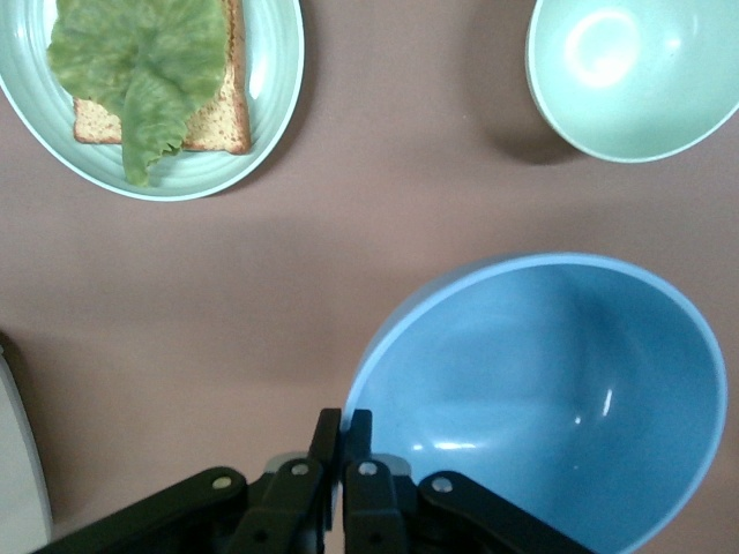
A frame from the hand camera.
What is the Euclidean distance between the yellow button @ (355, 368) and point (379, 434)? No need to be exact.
There isn't a yellow button in this view.
